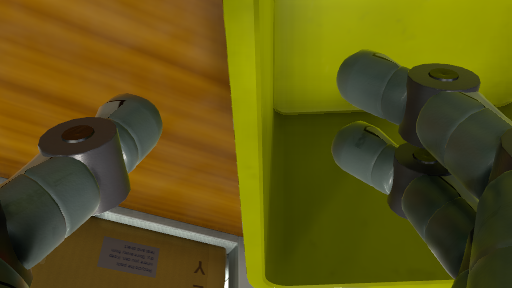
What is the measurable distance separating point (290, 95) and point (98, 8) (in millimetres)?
149

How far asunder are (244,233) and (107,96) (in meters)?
0.182

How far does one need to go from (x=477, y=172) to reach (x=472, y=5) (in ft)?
0.801

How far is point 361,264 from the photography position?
10.58 inches

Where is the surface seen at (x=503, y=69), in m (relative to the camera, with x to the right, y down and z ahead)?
(0.185, -0.056, 0.321)

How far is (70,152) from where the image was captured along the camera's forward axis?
0.097 m

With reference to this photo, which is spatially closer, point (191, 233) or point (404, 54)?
point (404, 54)

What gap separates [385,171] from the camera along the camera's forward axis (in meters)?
0.117

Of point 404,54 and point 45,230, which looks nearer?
point 45,230

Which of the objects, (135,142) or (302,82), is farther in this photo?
(302,82)

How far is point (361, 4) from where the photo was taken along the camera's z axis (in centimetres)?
27.8

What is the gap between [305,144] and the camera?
327 millimetres

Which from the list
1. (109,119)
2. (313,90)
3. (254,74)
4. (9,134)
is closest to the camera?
(109,119)

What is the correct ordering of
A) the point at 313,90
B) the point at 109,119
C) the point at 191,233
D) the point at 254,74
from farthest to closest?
the point at 191,233
the point at 313,90
the point at 254,74
the point at 109,119

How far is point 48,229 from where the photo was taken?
8.8cm

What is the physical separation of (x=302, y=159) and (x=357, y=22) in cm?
10.4

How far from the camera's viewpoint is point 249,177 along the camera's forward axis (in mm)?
180

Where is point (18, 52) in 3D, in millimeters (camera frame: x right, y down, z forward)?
(-167, -64, 301)

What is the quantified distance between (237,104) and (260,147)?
0.025 metres

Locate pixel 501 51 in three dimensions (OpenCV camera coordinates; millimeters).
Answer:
(177, -67, 308)

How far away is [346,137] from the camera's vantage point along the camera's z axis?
127 mm

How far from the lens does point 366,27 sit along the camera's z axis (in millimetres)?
291

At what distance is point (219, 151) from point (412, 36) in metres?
0.184
